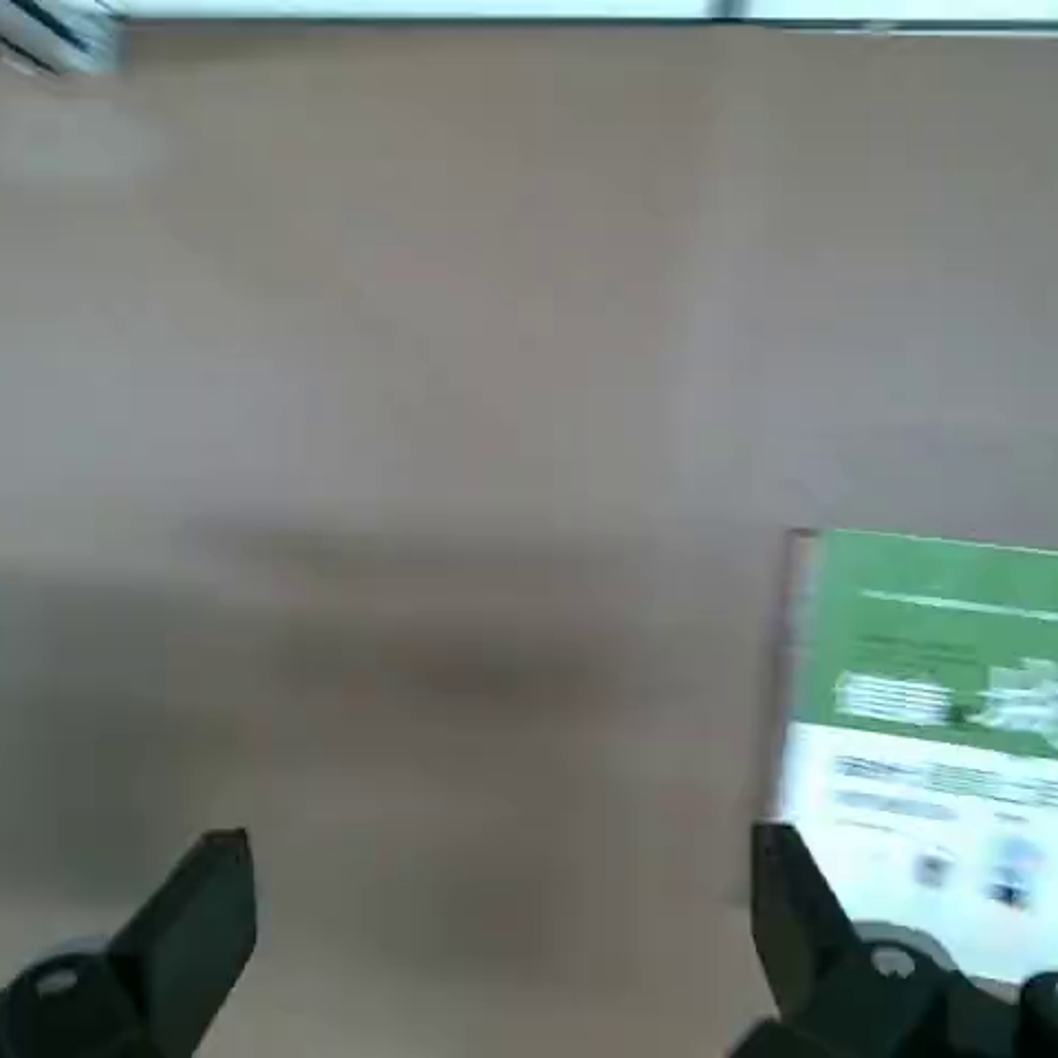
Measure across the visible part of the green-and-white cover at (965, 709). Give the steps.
Physical size ≈ 22.4 cm
Opposite edges: (941, 941), (983, 544)
Size in pixels = sqrt((983 - 941)^2 + (941 - 544)^2) = 399 px
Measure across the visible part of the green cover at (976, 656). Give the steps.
Physical size ≈ 11.0 cm
Opposite edges: (966, 743), (989, 546)
Size in pixels = sqrt((989 - 966)^2 + (743 - 546)^2) = 198 px
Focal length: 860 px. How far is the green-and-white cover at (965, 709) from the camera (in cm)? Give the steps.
Depth = focal length * physical size / size in pixels = 860 * 22.4 / 399 = 48.3 cm
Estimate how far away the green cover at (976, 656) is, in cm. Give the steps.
Depth = focal length * physical size / size in pixels = 860 * 11.0 / 198 = 47.8 cm
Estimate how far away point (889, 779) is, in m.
0.479
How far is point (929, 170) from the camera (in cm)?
50.2
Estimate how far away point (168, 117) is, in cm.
58.7
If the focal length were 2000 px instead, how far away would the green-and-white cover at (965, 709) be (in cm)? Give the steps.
Depth = focal length * physical size / size in pixels = 2000 * 22.4 / 399 = 112.3 cm
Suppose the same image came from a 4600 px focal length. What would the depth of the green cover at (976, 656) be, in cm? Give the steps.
Depth = focal length * physical size / size in pixels = 4600 * 11.0 / 198 = 255.6 cm
